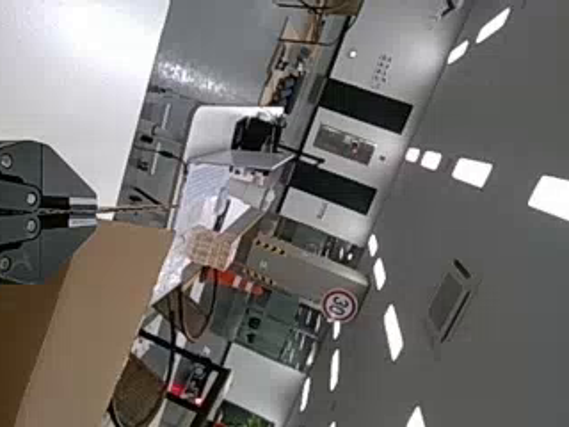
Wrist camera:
Between the spot at (560,255) and the spot at (441,278), the lens is nearest to the spot at (560,255).
The extra depth of the spot at (203,54) over the spot at (50,77) is 230 cm.
From the viewpoint, the spot at (388,175) is farther than the spot at (525,89) by approximately 600 cm.
Measured point to point, the spot at (560,255) and the spot at (388,175) are 788 cm apart.
The image puts the spot at (548,100) at a depth of 388 cm.
As the crow flies, the spot at (50,77) to the spot at (203,54) is 252 cm.
Straight-line distance, the spot at (441,278) to the spot at (548,100): 211 cm.
